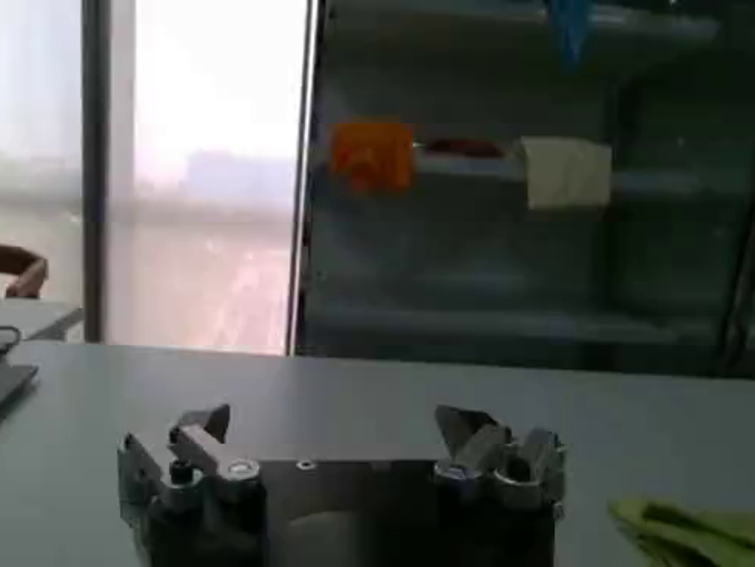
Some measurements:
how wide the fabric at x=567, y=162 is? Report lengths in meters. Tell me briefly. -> The span of the fabric at x=567, y=162 from edge to edge is 0.195 m.
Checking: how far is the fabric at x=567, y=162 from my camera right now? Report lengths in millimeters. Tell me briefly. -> Measured from the camera, the fabric at x=567, y=162 is 1139 mm away.
